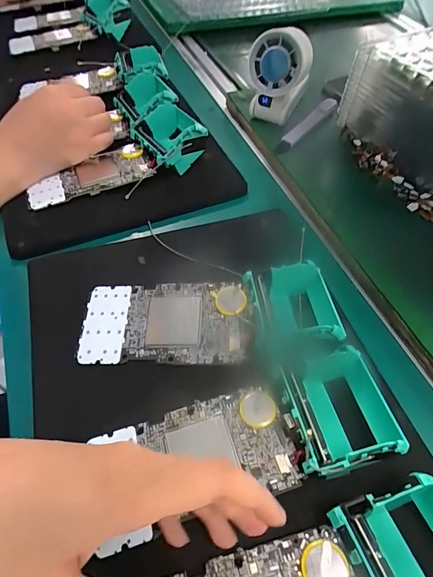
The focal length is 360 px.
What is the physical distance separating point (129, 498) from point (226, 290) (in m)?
0.17

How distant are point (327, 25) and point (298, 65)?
1.476 feet

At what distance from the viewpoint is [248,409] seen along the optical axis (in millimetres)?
244

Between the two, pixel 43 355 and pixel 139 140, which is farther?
pixel 139 140

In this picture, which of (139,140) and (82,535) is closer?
(82,535)

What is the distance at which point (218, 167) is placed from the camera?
0.41 m

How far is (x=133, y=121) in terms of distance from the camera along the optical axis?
42.3 cm

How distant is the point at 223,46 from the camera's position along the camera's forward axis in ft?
2.26

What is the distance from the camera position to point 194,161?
40.2 cm

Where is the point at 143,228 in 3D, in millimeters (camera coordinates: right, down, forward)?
(-75, -62, 370)

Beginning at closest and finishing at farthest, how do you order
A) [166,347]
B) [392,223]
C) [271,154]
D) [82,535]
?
[82,535] < [166,347] < [392,223] < [271,154]

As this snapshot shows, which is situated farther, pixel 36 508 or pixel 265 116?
pixel 265 116

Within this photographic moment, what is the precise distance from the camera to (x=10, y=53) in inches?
24.30

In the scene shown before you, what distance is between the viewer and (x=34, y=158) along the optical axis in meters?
0.37

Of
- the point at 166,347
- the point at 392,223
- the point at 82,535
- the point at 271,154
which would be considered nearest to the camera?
the point at 82,535

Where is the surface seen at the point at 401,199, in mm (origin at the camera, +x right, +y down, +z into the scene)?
(192, -92, 373)

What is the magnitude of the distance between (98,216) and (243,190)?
0.520 feet

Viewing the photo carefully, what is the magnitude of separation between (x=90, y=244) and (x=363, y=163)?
307mm

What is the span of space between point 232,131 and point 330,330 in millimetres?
333

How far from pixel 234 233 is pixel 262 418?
203 millimetres

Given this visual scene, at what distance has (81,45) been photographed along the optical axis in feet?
1.96

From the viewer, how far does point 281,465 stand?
0.22 metres

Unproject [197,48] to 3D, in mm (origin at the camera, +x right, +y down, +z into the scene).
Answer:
(-37, -462, 693)
